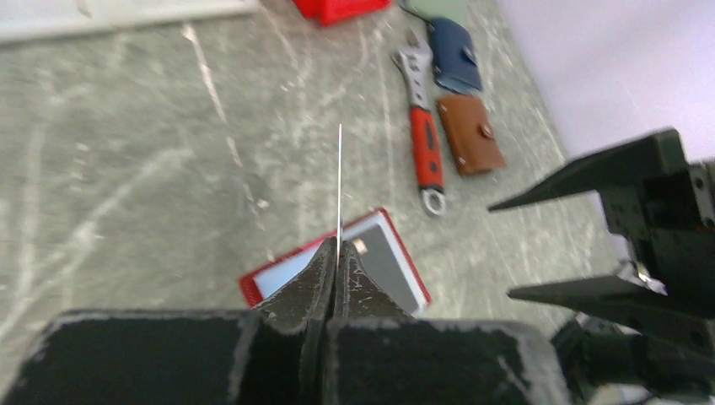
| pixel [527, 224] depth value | 51 cm. |
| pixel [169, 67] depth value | 29 cm. |
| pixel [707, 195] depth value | 18 cm. |
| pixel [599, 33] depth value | 63 cm. |
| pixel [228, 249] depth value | 28 cm. |
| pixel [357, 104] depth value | 40 cm. |
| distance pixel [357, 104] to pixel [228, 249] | 21 cm. |
